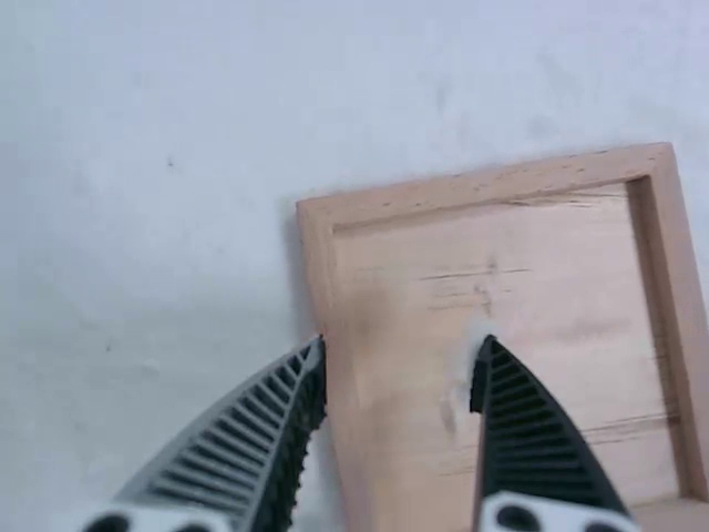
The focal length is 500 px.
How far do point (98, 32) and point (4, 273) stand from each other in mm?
89

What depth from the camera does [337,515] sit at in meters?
0.16

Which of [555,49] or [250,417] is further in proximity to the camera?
[555,49]

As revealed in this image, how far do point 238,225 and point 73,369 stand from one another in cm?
7.3

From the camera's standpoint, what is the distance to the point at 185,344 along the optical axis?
168 mm

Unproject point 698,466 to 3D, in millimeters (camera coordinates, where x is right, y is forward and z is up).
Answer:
(111, 161, -63)

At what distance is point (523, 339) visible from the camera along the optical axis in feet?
0.55

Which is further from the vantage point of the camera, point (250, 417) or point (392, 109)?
point (392, 109)

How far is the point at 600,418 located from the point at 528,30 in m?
0.13

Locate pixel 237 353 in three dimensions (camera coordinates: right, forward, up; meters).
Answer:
(-0.039, 0.167, -0.028)

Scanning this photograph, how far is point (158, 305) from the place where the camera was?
16.9 centimetres

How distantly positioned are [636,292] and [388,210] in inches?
3.43

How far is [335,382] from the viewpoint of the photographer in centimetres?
16.3

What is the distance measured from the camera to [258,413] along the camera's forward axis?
10.0 centimetres

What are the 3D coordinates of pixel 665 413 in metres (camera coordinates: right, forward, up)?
(0.102, 0.165, -0.047)

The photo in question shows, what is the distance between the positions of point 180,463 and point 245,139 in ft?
0.38

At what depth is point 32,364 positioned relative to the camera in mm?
168

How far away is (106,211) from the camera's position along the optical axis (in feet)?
0.56

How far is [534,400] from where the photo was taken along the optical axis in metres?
0.10

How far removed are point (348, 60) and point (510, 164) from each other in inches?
2.59

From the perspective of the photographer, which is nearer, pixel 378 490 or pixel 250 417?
pixel 250 417
